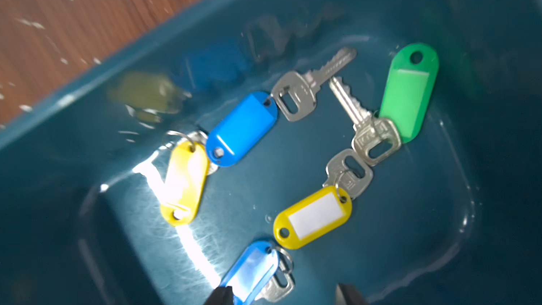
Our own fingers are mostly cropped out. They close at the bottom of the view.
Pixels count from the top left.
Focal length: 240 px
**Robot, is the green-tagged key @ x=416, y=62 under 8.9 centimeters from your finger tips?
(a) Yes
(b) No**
(b) No

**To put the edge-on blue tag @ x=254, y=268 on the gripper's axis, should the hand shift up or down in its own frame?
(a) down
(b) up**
(a) down

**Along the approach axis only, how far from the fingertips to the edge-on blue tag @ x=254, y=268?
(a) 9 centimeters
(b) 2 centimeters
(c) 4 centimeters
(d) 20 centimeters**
(c) 4 centimeters

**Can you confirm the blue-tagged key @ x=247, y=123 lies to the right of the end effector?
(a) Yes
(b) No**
(b) No

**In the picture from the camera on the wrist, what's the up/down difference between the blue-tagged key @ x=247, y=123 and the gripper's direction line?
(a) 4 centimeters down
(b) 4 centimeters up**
(b) 4 centimeters up

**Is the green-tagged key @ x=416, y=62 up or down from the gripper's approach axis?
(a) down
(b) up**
(b) up

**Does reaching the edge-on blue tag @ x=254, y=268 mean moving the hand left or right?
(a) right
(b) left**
(b) left

